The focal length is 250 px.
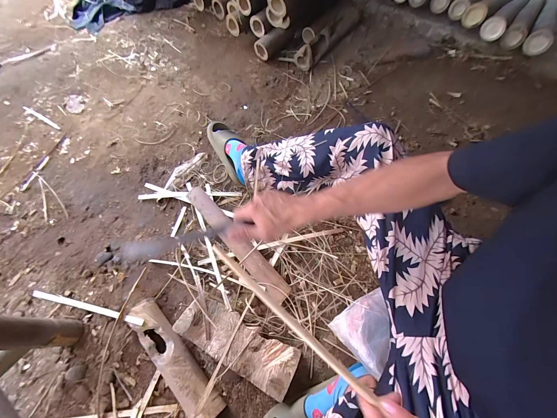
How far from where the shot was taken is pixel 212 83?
1019mm

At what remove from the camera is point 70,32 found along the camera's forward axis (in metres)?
1.20

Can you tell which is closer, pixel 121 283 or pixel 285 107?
pixel 121 283

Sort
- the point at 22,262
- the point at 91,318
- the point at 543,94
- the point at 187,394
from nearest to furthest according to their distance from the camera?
the point at 187,394 → the point at 91,318 → the point at 22,262 → the point at 543,94

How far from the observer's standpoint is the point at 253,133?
0.92m

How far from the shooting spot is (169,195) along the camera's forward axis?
812 millimetres

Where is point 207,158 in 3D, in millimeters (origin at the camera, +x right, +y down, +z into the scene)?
(-247, -176, 870)

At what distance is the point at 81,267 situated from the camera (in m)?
0.72

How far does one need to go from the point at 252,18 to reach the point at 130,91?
568 millimetres

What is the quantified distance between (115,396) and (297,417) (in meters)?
0.42

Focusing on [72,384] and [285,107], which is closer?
[72,384]

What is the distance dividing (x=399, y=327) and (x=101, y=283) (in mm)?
744

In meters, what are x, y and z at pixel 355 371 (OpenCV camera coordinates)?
(0.167, 0.353, 0.546)

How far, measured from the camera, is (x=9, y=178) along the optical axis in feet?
2.79

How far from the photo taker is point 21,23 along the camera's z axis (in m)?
1.26

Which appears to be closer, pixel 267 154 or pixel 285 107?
pixel 267 154

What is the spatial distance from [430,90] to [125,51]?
1.32 meters

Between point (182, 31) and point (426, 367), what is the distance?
1.50 meters

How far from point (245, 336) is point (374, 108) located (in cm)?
92.2

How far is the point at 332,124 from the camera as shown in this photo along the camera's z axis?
3.150 ft

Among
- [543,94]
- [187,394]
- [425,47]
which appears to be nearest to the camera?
[187,394]

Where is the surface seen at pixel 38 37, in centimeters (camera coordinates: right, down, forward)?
(-114.9, -81.8, 120.1)

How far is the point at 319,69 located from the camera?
1.07 meters
